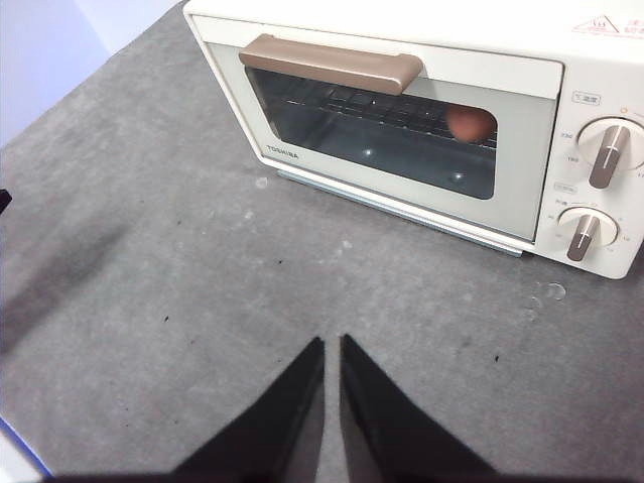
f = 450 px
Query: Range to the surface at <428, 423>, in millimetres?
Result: 79 mm.
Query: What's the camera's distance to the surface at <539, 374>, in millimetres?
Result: 331 mm.
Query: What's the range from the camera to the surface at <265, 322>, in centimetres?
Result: 41.7 cm.
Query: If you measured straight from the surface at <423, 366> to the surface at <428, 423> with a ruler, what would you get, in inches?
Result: 11.5 in.
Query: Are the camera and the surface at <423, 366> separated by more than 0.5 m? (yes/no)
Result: No.
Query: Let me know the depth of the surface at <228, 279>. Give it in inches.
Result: 18.0 in.
